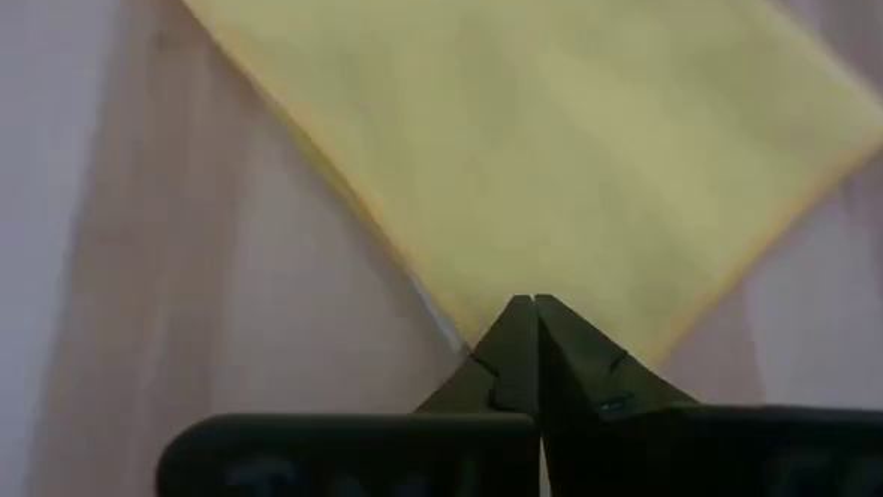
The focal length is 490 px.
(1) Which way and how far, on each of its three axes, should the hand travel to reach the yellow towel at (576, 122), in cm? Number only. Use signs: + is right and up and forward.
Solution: [1.8, 3.5, 4.8]
